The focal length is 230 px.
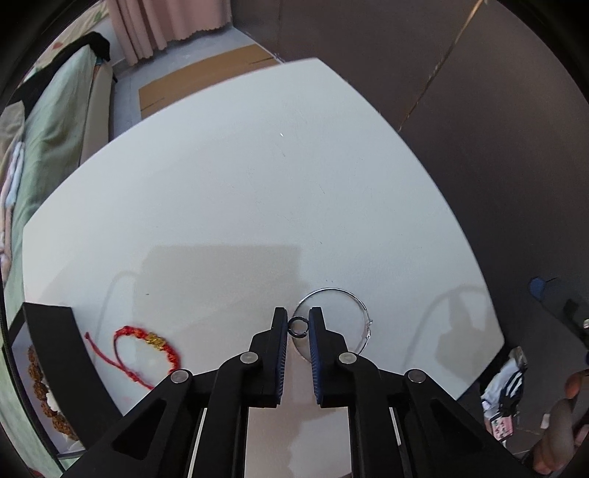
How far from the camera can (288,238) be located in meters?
0.146

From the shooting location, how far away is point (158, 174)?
15.0cm

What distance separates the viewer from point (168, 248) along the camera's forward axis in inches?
5.48

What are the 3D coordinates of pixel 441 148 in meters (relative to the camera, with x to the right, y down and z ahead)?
(0.356, -0.264, 0.427)

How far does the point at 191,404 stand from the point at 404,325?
5.28 inches

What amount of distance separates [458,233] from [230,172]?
186 mm

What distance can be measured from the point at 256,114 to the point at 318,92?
0.066 metres

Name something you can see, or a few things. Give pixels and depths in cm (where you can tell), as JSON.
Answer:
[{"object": "worktop", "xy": [258, 191], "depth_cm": 15.1}, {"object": "small ring", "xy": [299, 327]}]

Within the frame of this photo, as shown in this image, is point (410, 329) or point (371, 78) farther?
point (371, 78)

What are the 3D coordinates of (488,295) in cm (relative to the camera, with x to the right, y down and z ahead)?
(16.6, 3.5, 14.2)

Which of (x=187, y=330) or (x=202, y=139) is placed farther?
(x=202, y=139)

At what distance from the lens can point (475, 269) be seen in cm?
14.6

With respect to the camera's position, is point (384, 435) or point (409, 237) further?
point (409, 237)

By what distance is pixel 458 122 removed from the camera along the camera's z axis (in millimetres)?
341

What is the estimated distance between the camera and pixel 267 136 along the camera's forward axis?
0.528 feet

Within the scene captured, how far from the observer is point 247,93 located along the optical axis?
17.1cm

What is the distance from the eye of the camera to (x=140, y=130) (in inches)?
6.25

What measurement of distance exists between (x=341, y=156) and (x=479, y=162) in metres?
0.432
